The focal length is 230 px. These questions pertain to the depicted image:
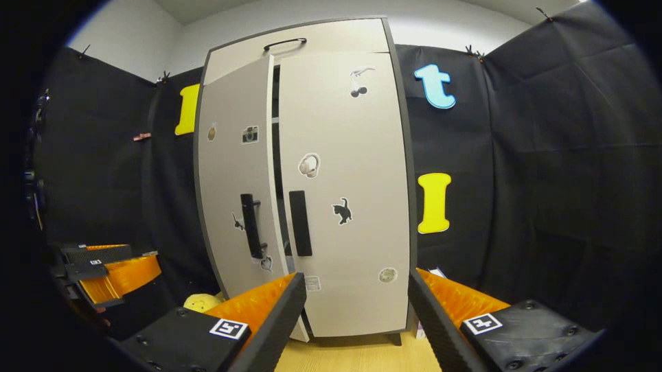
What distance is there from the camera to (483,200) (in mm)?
980

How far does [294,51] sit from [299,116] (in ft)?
0.751

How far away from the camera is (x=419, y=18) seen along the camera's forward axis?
3.327 feet

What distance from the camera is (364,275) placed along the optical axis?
1.469ft

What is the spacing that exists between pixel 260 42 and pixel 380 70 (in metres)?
0.354

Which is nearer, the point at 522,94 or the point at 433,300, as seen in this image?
the point at 433,300

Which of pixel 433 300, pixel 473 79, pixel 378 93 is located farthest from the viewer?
pixel 473 79

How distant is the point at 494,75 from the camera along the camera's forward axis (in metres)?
0.861

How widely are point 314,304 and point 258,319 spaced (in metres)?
0.444

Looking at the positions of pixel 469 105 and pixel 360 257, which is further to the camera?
pixel 469 105

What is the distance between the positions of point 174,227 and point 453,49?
2.080 m

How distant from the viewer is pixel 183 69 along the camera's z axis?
106.2 cm

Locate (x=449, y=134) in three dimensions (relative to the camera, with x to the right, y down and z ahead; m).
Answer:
(0.602, -0.298, 0.980)

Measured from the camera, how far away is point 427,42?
1003mm

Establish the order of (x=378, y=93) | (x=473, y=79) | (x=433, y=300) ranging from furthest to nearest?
(x=473, y=79)
(x=378, y=93)
(x=433, y=300)

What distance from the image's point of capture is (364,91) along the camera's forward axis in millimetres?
438

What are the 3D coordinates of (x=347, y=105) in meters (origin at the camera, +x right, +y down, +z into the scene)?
(0.032, -0.195, 0.441)

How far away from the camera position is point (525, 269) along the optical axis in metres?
0.672

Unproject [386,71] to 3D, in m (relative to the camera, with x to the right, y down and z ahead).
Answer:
(0.125, -0.302, 0.434)

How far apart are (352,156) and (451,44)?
1323 mm

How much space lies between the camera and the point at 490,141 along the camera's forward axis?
96.2cm

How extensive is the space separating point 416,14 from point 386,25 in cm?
114.2

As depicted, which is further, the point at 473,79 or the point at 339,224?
the point at 473,79
